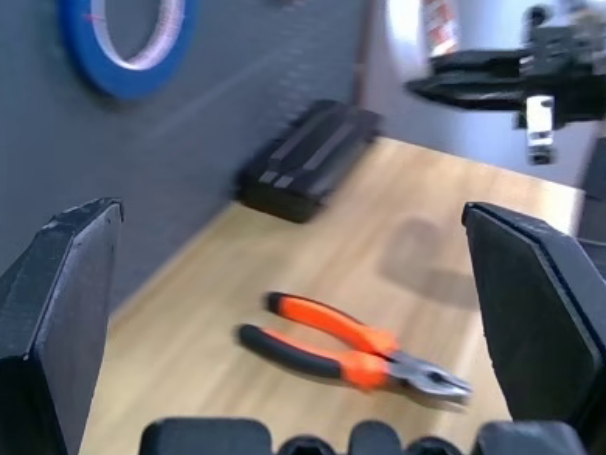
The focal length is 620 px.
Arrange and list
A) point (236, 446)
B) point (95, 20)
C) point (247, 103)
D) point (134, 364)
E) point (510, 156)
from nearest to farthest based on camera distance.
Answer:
point (236, 446) < point (95, 20) < point (134, 364) < point (247, 103) < point (510, 156)

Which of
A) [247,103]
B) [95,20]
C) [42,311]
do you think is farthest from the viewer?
[247,103]

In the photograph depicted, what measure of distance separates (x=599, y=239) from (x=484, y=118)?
0.817m

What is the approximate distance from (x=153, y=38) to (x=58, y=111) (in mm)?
87

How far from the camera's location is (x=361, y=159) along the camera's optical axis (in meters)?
0.650

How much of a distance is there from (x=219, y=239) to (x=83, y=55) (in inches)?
9.26

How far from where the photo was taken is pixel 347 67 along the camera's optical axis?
2.502 feet

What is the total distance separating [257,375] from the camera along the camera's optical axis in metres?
0.413

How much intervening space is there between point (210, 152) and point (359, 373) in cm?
21.6

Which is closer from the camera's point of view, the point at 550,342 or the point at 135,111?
the point at 550,342

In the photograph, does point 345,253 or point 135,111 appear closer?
point 135,111

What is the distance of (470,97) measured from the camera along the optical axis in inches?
15.37

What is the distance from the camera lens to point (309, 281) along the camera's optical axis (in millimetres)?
493

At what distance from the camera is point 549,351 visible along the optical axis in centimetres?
9.7

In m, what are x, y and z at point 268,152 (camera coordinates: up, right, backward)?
(0.073, -0.035, -0.590)

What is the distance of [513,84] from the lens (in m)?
0.377

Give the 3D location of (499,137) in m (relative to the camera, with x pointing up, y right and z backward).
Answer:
(0.141, 0.301, -0.970)

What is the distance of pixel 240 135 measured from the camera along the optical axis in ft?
1.786

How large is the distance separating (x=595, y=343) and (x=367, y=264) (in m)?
0.426

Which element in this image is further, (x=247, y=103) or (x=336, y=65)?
(x=336, y=65)

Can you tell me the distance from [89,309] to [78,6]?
0.255 m

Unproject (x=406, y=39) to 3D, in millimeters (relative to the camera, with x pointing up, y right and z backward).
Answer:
(120, 65, -390)

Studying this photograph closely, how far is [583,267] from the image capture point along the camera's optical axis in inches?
3.92
